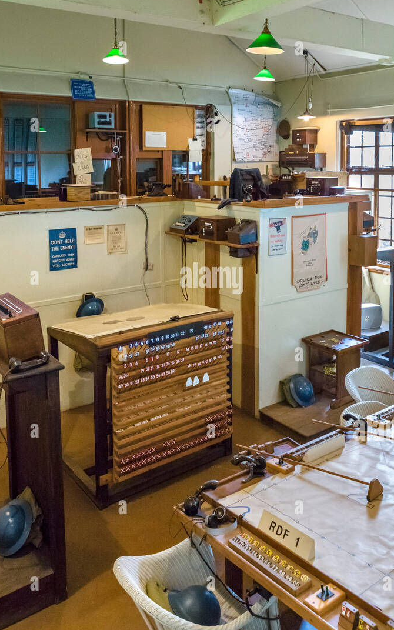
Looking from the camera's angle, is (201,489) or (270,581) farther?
(201,489)

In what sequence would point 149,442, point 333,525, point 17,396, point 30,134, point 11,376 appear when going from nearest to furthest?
point 333,525 → point 11,376 → point 17,396 → point 149,442 → point 30,134

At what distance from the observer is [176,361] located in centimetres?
410

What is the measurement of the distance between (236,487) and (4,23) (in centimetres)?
584

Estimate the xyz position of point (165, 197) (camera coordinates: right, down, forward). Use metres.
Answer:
(-0.31, -1.14, 5.63)

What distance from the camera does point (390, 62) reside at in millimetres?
5752

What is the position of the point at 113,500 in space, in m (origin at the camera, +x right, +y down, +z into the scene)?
(-0.58, 1.27, 4.02)

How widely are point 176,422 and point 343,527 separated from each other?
2.05 metres

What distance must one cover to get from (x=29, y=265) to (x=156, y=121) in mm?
3499

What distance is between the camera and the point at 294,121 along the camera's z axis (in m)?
8.59

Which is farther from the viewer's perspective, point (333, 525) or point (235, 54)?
point (235, 54)

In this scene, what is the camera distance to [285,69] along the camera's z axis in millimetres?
8266

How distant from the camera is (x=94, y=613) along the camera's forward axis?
9.94 ft

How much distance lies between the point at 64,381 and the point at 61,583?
2.46 m

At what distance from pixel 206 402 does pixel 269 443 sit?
1.44 metres

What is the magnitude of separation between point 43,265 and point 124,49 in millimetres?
3581

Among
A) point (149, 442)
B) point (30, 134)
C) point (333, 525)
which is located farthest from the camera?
point (30, 134)

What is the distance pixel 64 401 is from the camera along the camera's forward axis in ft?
17.9

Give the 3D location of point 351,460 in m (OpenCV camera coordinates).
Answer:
(0.73, 0.69, 2.74)

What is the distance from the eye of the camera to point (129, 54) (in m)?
7.23

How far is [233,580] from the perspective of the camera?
8.66 feet

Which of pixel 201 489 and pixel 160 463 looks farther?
pixel 160 463

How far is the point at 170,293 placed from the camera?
5877mm
